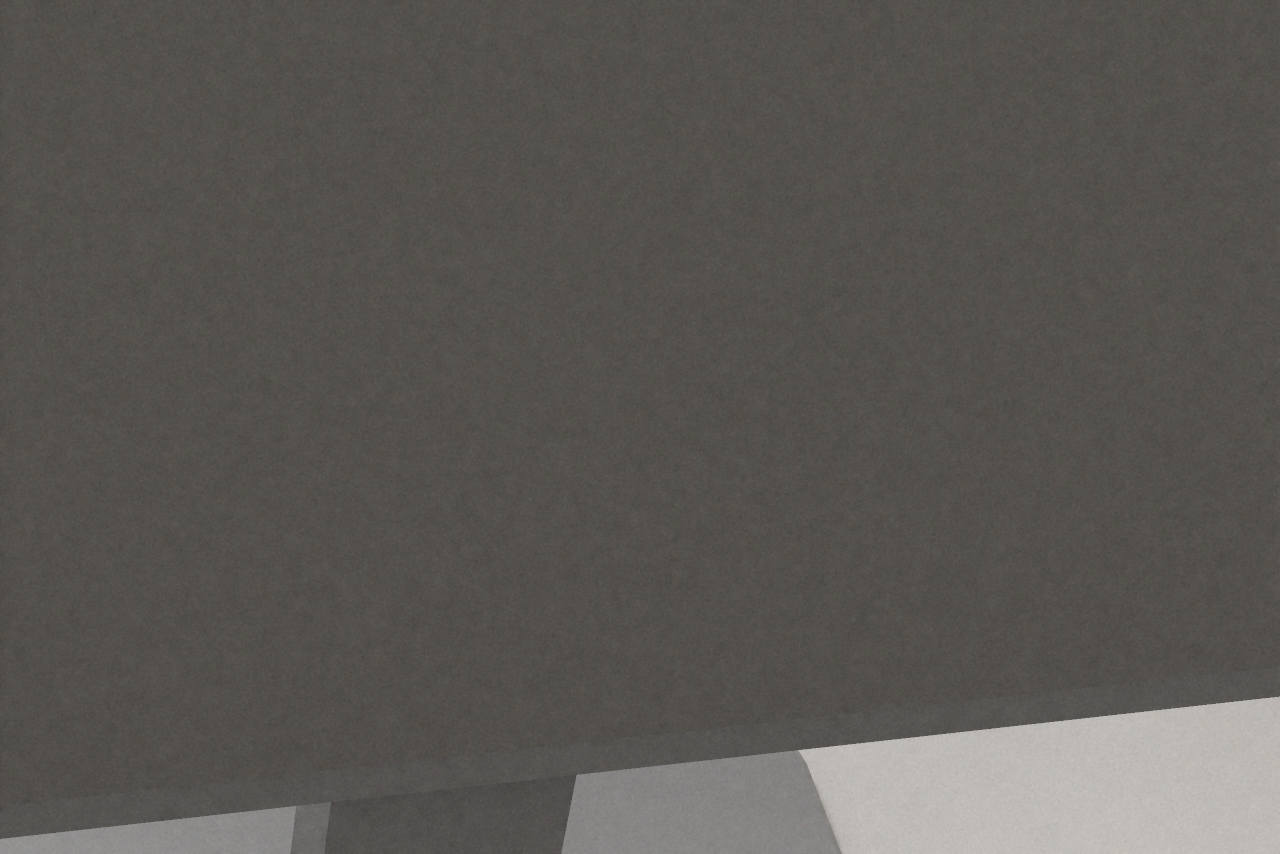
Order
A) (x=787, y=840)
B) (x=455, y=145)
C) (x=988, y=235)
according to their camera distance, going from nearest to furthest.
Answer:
(x=455, y=145) < (x=988, y=235) < (x=787, y=840)

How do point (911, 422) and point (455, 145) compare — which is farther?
point (911, 422)

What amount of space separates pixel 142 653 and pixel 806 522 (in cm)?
13.8

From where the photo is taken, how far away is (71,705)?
0.800 m

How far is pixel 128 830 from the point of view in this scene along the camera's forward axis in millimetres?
933

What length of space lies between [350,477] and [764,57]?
12.0 cm

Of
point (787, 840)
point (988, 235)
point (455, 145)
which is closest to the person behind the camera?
point (455, 145)

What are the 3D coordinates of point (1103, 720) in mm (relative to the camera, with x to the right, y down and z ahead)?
(118, 75, 1018)

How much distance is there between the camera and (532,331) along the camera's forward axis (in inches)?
29.95

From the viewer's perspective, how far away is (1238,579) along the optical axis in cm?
87.1

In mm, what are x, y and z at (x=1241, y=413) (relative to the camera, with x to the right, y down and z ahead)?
(125, -3, 832)

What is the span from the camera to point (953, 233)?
77.2cm

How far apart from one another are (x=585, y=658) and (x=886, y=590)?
0.215ft

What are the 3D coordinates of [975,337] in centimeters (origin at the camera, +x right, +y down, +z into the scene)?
(6.7, -1.8, 79.5)

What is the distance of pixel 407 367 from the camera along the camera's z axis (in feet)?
2.489

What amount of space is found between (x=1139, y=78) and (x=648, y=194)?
0.097 m

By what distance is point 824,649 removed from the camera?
0.850 metres

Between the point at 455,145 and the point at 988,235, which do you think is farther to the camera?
the point at 988,235

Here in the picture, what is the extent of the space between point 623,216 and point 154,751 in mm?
159

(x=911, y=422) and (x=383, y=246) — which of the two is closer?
(x=383, y=246)

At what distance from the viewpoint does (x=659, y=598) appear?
2.705ft

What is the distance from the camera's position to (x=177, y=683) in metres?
0.804

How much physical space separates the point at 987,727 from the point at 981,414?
101mm
